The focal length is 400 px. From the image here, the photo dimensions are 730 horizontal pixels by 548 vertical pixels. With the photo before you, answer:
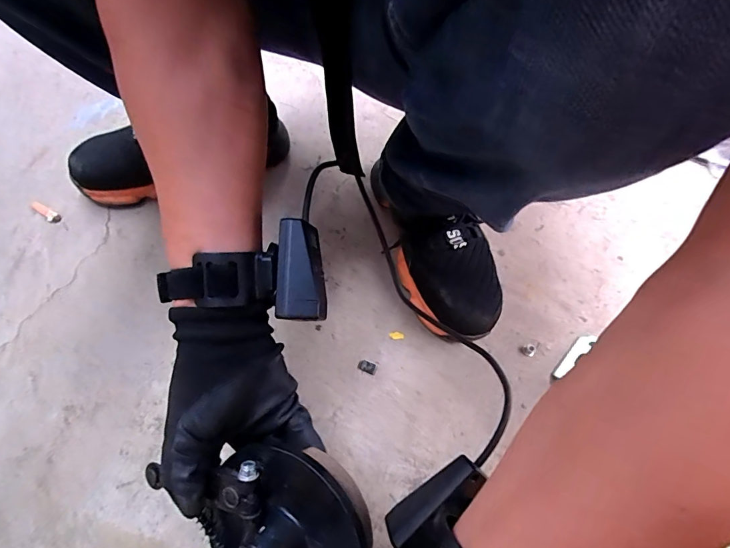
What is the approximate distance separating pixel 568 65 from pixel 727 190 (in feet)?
0.313

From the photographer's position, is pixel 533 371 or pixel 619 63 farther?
pixel 533 371

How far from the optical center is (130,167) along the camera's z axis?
0.473 meters

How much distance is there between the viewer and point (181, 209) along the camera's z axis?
249 mm

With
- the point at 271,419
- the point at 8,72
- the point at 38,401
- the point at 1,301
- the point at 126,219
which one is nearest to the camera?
the point at 271,419

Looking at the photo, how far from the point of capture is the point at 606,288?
53.1 centimetres

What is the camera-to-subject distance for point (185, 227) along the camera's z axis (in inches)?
9.88

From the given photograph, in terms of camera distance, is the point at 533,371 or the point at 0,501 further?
the point at 533,371

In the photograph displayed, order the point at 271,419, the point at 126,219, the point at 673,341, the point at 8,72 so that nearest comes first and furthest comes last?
the point at 673,341 < the point at 271,419 < the point at 126,219 < the point at 8,72

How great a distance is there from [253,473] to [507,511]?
0.150 metres

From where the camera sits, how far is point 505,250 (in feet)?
1.797

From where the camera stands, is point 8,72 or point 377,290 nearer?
point 377,290

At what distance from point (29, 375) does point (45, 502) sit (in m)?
0.127

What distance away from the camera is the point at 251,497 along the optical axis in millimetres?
246

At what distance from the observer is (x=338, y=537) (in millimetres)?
252

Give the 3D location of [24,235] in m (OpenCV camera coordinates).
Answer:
(-0.416, -0.047, 0.459)

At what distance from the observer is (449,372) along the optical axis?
17.41 inches

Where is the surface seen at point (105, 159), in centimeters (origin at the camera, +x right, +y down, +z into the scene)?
(-31.6, -13.9, 46.9)

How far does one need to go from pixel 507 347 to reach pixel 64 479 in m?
0.458

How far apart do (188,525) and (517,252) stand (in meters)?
0.483

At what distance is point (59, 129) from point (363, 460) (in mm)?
621

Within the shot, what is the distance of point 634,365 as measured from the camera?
0.169 metres

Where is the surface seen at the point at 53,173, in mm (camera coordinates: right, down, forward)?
(-423, -136, 517)
